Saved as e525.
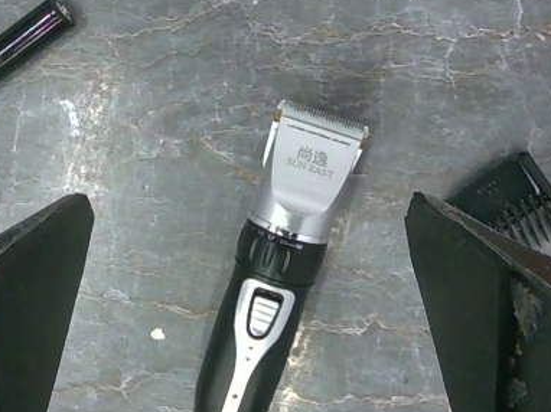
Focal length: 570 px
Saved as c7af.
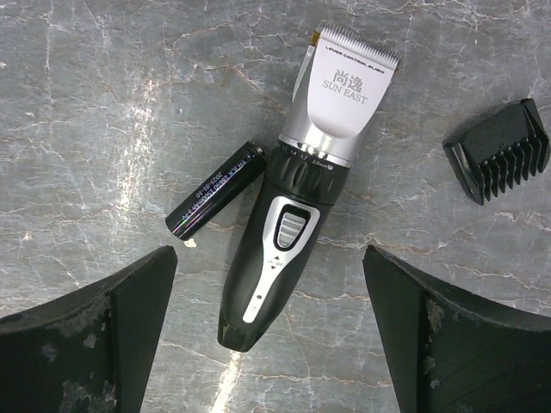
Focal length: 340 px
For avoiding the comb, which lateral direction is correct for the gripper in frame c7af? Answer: Left
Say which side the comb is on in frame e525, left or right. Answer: Right
